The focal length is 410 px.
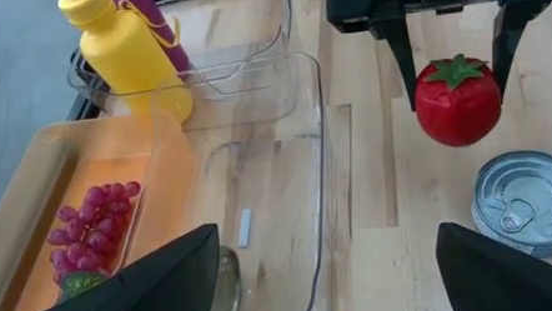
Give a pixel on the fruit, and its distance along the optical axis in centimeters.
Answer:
[456,98], 28.4 centimeters

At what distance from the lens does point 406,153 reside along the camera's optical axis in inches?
15.85

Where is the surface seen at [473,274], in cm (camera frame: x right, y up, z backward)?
(4.4, -2.6, -8.7)

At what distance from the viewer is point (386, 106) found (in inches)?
17.45

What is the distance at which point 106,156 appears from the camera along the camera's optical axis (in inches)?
20.55

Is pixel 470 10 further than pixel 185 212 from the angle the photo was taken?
Yes

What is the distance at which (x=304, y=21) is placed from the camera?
57.0cm

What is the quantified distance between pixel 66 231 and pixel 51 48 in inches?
100.94

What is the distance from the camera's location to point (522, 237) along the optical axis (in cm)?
29.7

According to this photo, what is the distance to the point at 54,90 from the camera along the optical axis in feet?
7.519

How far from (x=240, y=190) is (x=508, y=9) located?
0.962ft

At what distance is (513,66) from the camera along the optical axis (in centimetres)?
42.3

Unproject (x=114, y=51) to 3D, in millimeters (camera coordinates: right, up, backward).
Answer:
(-160, 103, -410)

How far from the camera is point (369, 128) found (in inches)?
17.08

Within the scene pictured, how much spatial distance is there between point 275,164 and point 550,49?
0.321m

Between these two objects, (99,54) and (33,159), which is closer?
(99,54)

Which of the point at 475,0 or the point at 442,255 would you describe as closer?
the point at 442,255

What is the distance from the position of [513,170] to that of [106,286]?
34.7 cm
